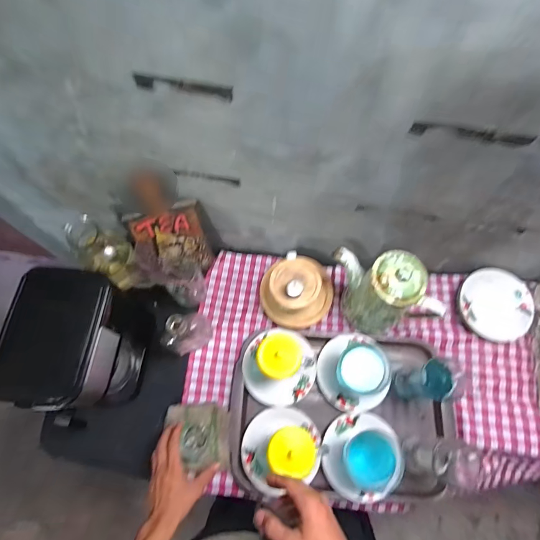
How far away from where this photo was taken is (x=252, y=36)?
352 mm

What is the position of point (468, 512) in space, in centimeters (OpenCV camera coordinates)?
(66.9, 81.8, 117.6)

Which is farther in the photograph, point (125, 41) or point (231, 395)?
point (231, 395)

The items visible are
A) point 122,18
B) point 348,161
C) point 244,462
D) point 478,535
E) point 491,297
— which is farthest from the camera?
point 478,535

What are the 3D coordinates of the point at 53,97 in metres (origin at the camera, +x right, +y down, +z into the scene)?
(-0.288, -0.229, 0.464)

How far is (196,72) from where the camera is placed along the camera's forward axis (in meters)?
0.397

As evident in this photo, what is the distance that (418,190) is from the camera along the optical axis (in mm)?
534

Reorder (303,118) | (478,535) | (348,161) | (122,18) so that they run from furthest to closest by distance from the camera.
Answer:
(478,535) → (348,161) → (303,118) → (122,18)

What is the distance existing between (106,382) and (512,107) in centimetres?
64.3

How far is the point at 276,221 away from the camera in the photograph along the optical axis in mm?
691

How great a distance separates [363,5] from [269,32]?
0.298ft

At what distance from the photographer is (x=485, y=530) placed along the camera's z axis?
1164 mm

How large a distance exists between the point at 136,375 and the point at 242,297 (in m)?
0.266

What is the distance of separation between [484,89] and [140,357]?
68.2 cm

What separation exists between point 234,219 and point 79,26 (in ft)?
1.281

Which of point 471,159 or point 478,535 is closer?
point 471,159

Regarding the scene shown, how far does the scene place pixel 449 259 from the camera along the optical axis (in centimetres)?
76.4

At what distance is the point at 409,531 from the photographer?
1199mm

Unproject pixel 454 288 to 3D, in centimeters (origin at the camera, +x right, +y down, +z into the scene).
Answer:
(40.1, 4.1, 75.6)

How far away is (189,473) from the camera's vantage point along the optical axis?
2.094ft

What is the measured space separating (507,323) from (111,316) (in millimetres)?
810

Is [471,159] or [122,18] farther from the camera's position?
[471,159]

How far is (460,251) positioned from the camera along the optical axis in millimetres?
705
